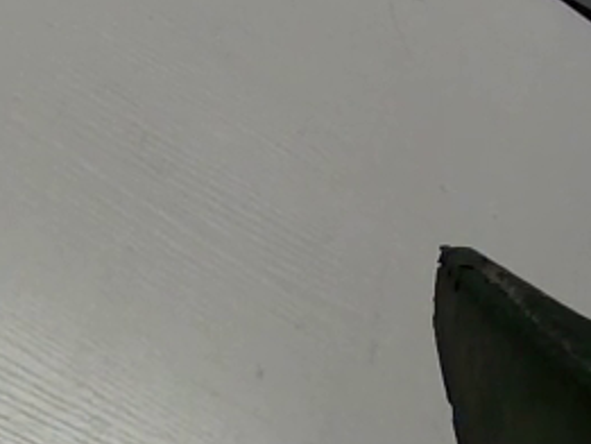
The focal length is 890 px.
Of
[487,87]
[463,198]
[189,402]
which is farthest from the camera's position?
[487,87]

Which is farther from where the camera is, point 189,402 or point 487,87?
point 487,87

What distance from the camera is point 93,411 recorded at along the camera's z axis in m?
0.379

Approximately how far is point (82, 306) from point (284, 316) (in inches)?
3.97

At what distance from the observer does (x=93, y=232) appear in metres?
0.406

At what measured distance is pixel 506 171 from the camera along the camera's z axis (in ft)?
1.791

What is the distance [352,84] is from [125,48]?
135mm

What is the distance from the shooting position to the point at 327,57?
0.510 m

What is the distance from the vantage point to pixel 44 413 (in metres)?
0.369

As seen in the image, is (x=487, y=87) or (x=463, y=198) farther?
(x=487, y=87)

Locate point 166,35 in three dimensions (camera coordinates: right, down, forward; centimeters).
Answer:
(-6.9, -9.9, 46.2)

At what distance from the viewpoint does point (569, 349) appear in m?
0.100

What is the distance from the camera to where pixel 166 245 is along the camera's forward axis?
0.421 meters

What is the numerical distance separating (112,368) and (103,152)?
0.338ft

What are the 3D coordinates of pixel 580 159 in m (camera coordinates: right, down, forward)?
(0.180, -0.041, 0.580)

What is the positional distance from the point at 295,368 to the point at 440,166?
0.522ft

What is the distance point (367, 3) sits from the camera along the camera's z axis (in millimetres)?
540

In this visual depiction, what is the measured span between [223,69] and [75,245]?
13.3cm

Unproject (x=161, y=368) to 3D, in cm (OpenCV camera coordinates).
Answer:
(-6.0, 6.5, 40.0)

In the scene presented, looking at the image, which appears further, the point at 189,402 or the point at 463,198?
the point at 463,198

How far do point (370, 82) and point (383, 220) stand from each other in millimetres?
85

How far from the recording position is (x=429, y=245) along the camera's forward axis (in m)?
0.498

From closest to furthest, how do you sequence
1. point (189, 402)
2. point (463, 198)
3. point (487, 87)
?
1. point (189, 402)
2. point (463, 198)
3. point (487, 87)
